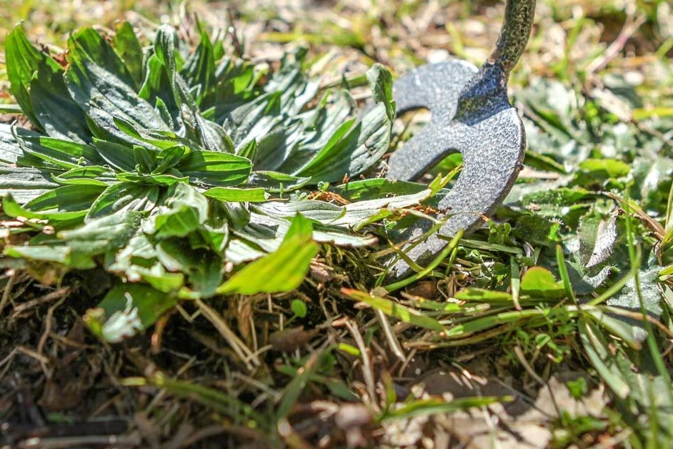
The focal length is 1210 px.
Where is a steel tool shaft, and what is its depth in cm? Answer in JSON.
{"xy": [472, 109], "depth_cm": 39.8}
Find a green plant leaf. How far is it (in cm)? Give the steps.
Pixel: (278, 264)
Edges: (218, 292), (312, 238)
Size in pixels = √((312 - 218)² + (292 - 238)²) = 108 px
True size ≈ 2.9 cm
Distance from the camera = focal length × true size / size in pixels = 1210 × 2.9 / 108 = 32.5 cm
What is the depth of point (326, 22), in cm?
50.8
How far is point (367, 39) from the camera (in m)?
0.496
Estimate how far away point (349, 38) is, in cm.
49.3
